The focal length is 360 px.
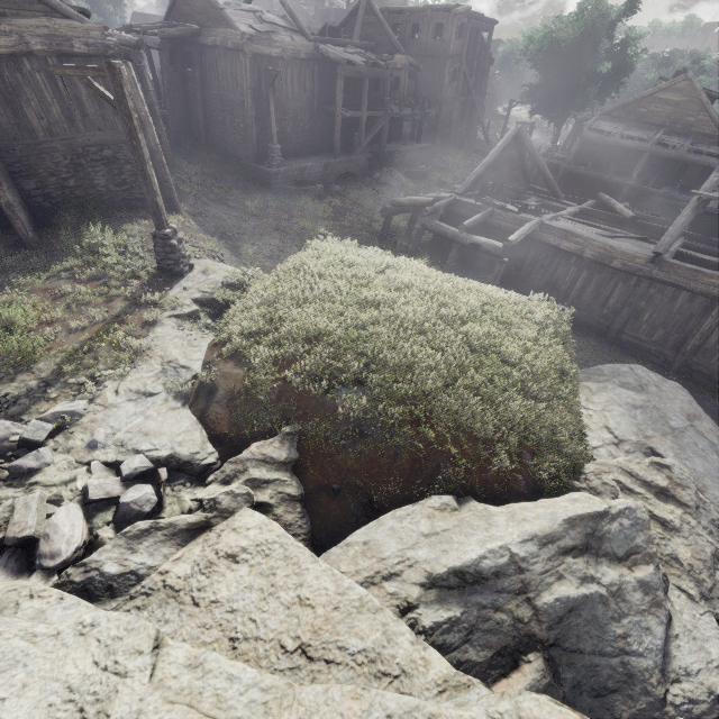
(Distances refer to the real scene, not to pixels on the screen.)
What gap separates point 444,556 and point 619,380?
32.6 feet

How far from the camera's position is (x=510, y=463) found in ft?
22.3

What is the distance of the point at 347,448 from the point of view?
678cm

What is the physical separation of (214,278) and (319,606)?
9.03 m

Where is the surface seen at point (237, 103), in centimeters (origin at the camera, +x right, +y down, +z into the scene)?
(-711, -1491, 2097)

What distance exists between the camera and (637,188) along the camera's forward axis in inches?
1019

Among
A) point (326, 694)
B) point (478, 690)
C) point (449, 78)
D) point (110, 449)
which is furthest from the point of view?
point (449, 78)

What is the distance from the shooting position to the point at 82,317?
838cm

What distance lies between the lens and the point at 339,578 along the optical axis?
16.4 ft

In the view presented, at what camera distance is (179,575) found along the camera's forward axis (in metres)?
4.94

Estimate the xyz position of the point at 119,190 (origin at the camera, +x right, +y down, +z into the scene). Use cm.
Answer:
(-922, -650, 1382)

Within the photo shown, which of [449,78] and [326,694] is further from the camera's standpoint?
[449,78]

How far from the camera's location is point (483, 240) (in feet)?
51.5

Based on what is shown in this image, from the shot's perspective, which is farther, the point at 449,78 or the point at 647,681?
the point at 449,78

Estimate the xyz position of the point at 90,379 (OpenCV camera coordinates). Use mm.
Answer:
(-5376, 393, 7184)

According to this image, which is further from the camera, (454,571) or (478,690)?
(454,571)

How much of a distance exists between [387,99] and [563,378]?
25.0 m

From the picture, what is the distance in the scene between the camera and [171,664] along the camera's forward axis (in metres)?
3.84

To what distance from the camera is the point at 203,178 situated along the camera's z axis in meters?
20.4

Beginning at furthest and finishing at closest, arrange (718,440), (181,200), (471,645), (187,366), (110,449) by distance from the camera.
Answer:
(181,200) → (718,440) → (187,366) → (110,449) → (471,645)

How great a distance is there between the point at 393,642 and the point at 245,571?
2179 mm

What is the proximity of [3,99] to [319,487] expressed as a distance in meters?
14.9

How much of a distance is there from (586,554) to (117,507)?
24.0 feet
